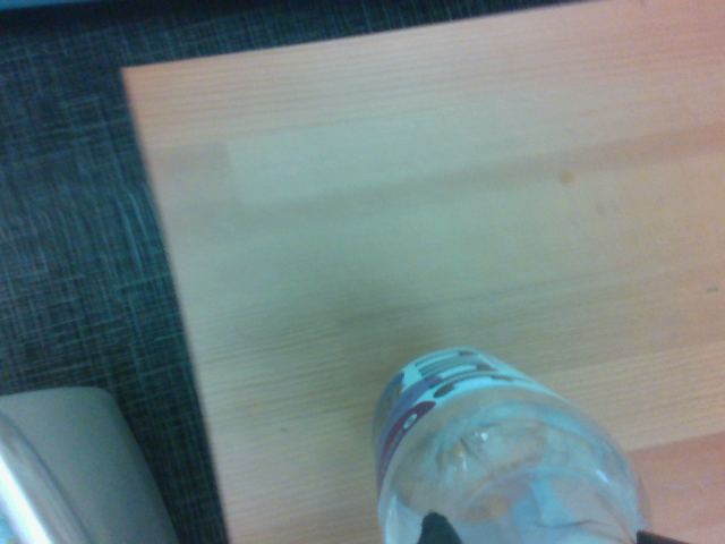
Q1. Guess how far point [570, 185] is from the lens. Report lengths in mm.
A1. ~344 mm

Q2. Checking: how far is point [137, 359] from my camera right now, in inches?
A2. ~30.2 in

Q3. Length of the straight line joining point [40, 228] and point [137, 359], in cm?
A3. ~18.2 cm

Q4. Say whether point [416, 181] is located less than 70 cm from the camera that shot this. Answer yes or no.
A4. yes

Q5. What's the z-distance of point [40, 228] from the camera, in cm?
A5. ~77.0 cm

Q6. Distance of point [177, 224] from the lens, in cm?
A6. ~32.2 cm

